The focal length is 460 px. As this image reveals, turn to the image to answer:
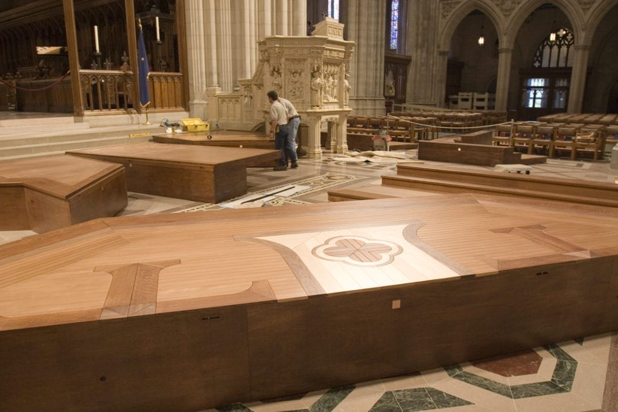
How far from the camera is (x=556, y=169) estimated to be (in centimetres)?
907

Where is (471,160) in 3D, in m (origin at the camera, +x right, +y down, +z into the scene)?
(3.35, -0.95, 9.55)

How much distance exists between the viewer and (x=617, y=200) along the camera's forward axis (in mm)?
4367

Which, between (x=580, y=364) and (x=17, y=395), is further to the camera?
(x=580, y=364)

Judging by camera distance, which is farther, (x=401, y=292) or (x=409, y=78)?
(x=409, y=78)

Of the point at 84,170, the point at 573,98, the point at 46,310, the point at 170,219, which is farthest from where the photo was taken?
the point at 573,98

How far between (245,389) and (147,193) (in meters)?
5.10

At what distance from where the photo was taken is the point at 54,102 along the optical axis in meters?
11.7

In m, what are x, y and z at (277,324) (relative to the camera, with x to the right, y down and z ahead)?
(-0.14, 0.52, 2.05)

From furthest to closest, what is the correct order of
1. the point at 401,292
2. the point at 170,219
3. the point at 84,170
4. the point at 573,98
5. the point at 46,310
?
the point at 573,98, the point at 84,170, the point at 170,219, the point at 401,292, the point at 46,310

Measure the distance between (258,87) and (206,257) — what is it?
26.9 feet

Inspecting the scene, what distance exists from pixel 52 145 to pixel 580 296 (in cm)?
831

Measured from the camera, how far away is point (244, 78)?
11.0 m

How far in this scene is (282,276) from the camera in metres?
2.21

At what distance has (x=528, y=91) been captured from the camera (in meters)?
25.5

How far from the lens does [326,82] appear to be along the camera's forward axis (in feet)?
32.6

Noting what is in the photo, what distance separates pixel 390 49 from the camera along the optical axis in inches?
1024

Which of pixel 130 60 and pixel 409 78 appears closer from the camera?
pixel 130 60

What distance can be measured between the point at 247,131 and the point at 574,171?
6.84m

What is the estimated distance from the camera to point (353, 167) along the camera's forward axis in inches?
352

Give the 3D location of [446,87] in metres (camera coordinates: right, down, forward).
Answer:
(7.95, -6.85, 26.80)

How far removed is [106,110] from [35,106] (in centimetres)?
363

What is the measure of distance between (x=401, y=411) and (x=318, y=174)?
620cm
